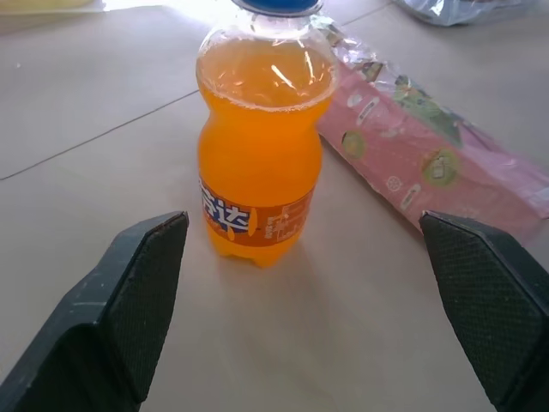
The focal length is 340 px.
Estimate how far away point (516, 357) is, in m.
0.062
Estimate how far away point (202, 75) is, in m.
0.121
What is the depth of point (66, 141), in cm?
26.0
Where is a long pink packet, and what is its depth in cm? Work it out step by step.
Position in the image: (420, 154)
Edge pixels: (379, 192), (441, 106)
Span in pixels = sqrt((441 - 379)^2 + (192 - 106)^2) = 106 px
True span ≈ 6.9 cm
Distance from the camera = focal length * true span / span in pixels = 340 * 6.9 / 106 = 22.1 cm
